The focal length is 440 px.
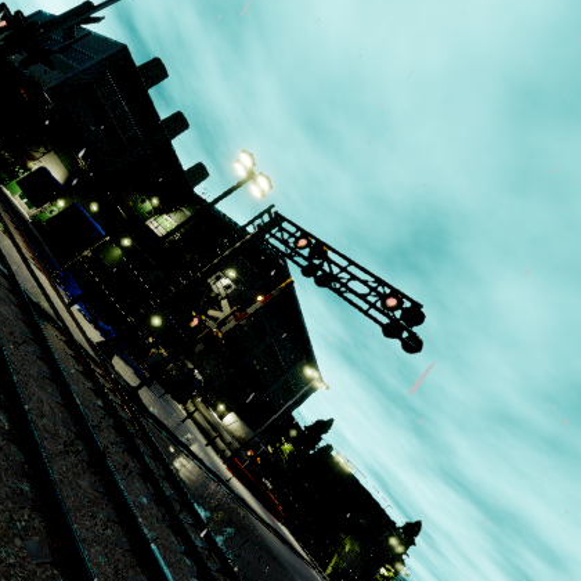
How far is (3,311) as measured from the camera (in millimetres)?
8440

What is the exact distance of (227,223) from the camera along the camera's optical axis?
41.9 metres

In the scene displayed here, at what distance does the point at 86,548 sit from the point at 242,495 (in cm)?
2608

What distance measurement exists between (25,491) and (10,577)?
112cm

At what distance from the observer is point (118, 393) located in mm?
13166

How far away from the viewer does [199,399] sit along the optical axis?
3986 cm

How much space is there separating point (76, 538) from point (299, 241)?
13004mm

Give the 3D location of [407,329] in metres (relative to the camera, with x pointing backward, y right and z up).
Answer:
(-13.68, 3.47, -1.17)

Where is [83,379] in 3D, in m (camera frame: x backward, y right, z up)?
(-10.79, -5.21, -2.23)

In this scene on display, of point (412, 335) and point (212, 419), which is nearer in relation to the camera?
point (412, 335)

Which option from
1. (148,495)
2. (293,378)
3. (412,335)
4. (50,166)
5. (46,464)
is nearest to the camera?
(46,464)

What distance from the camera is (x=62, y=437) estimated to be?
263 inches

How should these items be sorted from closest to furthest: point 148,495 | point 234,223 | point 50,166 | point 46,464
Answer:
point 46,464
point 148,495
point 50,166
point 234,223

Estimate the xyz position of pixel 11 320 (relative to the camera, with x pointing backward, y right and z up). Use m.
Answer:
(-8.56, -5.64, -0.60)

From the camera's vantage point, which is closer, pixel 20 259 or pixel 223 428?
pixel 20 259

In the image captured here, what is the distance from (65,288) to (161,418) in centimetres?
847

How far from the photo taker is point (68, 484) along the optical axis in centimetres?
567

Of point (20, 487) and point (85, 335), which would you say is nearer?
point (20, 487)

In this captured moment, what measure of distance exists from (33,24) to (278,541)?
3455 centimetres

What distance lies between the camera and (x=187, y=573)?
25.1 ft

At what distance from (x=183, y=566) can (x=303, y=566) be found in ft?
118

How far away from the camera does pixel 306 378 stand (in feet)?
181

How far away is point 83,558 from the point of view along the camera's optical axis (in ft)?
13.7
